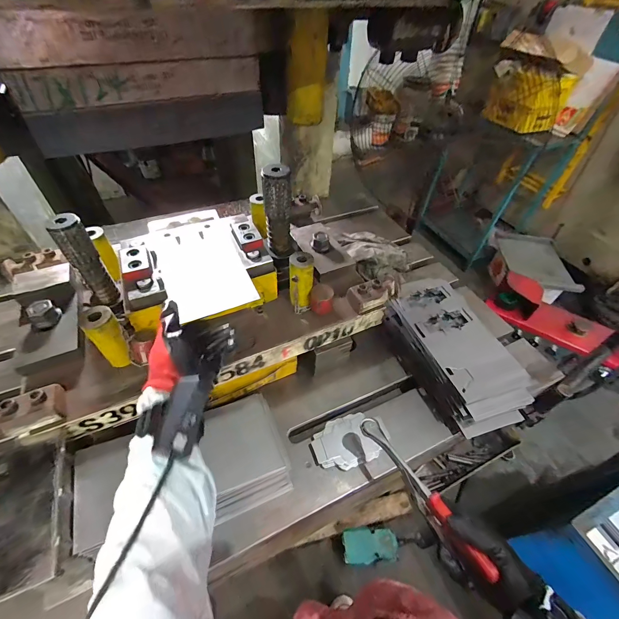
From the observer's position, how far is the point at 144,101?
30.8cm

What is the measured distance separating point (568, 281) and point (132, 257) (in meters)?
2.689

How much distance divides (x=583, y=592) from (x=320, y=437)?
78.4 cm

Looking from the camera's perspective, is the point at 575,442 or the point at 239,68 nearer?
the point at 239,68

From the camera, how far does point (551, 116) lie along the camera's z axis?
1.784m

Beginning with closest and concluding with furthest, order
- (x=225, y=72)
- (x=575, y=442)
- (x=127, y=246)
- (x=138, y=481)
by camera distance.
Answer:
(x=138, y=481)
(x=225, y=72)
(x=127, y=246)
(x=575, y=442)

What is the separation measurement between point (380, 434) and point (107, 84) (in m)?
0.512

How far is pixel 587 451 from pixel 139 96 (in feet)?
6.494

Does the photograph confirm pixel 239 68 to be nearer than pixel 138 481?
No

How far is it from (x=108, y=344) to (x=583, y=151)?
2.899m

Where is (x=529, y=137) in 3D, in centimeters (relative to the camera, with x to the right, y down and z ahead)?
(140.8, -109.7, 202.2)

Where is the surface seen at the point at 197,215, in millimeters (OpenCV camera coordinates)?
(-211, -178, 595)

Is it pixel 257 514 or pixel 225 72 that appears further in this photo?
pixel 257 514

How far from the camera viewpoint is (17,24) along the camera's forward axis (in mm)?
236

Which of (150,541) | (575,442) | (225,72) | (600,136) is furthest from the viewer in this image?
(600,136)

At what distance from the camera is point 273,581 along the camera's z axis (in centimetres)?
112.6

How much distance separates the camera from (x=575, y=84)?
191.1cm

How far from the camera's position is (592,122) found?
1934mm

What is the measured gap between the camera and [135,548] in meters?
0.243

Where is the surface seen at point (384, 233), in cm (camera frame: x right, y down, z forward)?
(23.5, -23.6, 98.5)

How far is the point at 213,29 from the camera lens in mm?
289

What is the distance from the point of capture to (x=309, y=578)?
41.06 inches

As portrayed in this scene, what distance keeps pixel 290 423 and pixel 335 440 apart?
0.310ft
